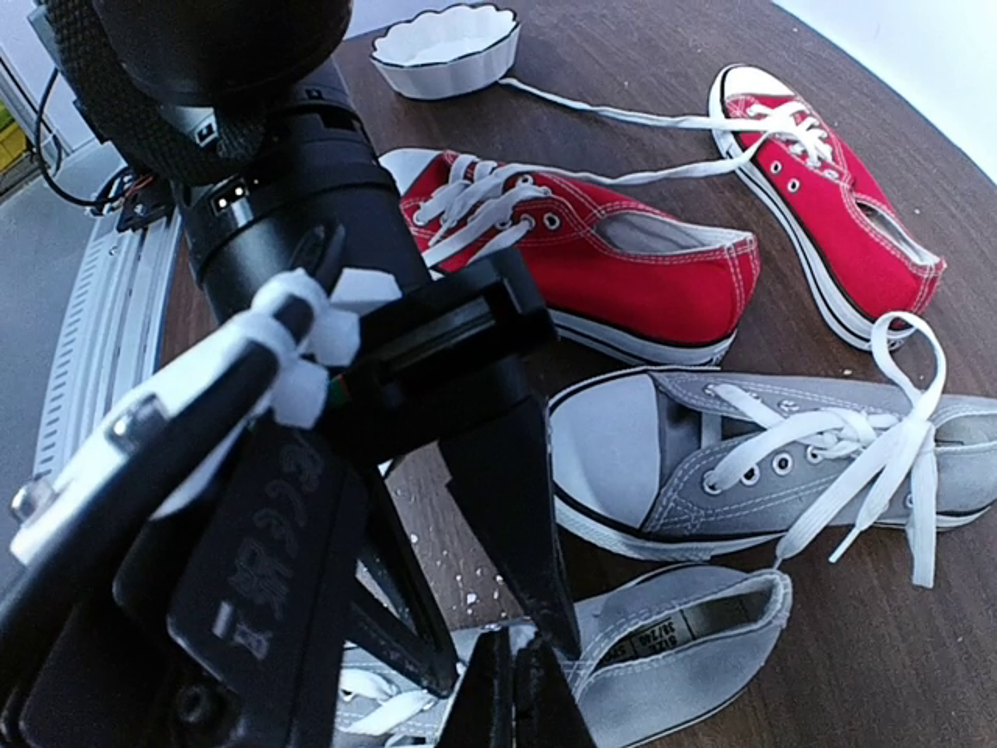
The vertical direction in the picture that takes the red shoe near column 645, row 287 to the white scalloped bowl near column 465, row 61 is up.
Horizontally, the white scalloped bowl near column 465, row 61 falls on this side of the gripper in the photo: left
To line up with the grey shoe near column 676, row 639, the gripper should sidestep right.
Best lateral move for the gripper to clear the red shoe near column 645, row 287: left.
